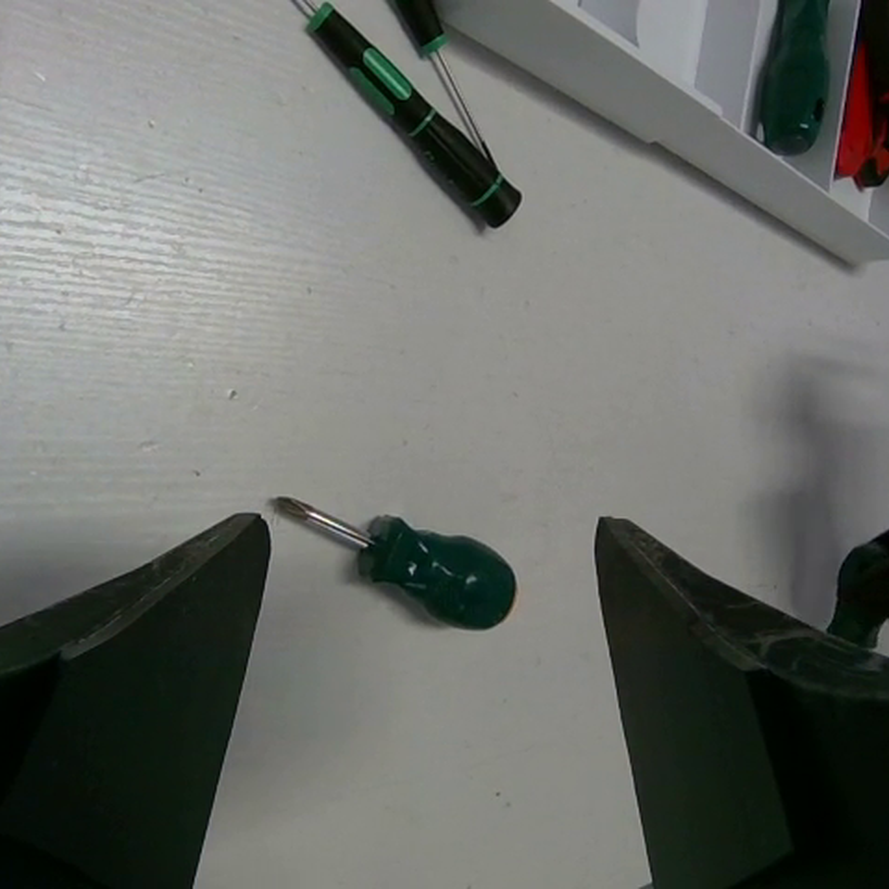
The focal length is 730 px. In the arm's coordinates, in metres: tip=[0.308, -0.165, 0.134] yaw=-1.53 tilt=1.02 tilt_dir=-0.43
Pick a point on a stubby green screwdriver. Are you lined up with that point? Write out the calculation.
Stubby green screwdriver: at (441, 576)
Going straight down, the gripper lands at: (232, 493)
Gap right in the image ≈ 0.067 m
Gap up in the image ≈ -0.032 m
Image right, in the arm's axes = (cos(yaw), sin(yaw)) = (cos(-1.53), sin(-1.53)) = (0.041, -0.999)
Image up, in the arm's axes = (-sin(yaw), cos(yaw)) = (0.999, 0.041)
Move = gap right × image right + gap up × image up = 0.067 × (0.041, -0.999) + (-0.032) × (0.999, 0.041) = (-0.029, -0.068) m
Goal = tip + move = (0.308, -0.165) + (-0.029, -0.068) = (0.279, -0.233) m
Length of the move = √((-0.029)² + (-0.068)²) = 0.074 m
Lined up (within 0.02 m)? 0.074 ≥ 0.02, so no
